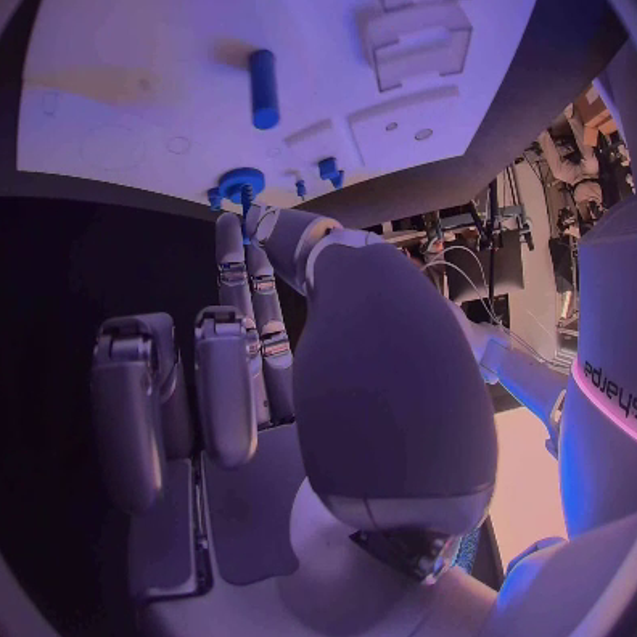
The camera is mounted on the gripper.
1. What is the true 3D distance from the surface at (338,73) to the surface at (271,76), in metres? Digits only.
0.063
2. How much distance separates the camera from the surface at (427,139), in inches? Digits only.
8.1
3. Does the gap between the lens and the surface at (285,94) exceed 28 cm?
no
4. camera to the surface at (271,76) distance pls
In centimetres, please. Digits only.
8.8
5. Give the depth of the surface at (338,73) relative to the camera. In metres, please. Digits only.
0.118
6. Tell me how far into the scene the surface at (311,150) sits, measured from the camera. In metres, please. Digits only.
0.208
